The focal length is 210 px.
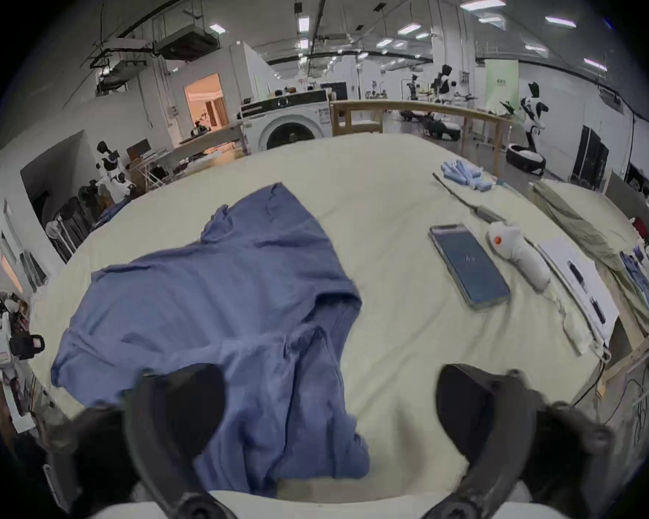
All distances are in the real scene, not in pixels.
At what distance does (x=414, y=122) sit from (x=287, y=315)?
253.98 inches

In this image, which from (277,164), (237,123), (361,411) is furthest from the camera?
(237,123)

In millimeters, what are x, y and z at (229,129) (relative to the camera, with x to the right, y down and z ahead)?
(-669, -913, 1178)

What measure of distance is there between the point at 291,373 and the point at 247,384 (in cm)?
4.0

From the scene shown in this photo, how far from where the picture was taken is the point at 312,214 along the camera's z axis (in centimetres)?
36.4

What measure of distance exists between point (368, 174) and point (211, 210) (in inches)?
15.72

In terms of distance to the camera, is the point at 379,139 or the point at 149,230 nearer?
the point at 149,230

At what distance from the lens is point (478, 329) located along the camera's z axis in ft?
0.557

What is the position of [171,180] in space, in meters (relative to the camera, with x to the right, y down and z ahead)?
(-1.420, -0.742, 1.506)

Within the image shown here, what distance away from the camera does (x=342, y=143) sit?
0.791 metres

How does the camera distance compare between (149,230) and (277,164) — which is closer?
(149,230)

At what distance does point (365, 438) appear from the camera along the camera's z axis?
12.1 cm

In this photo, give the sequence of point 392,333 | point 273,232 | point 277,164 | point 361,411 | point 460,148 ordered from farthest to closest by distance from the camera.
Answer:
point 460,148 → point 277,164 → point 273,232 → point 392,333 → point 361,411

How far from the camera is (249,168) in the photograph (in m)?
0.689

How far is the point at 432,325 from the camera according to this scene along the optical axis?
18.5 centimetres

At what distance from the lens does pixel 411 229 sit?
0.300 meters

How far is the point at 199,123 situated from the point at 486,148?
5.170m

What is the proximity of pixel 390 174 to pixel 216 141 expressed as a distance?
1.431 metres

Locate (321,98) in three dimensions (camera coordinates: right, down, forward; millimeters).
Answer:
(-23, -1052, 1094)

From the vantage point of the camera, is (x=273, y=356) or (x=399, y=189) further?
(x=399, y=189)

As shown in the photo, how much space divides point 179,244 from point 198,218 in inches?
4.05

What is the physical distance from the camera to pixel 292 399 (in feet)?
0.464

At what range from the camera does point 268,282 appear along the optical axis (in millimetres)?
249
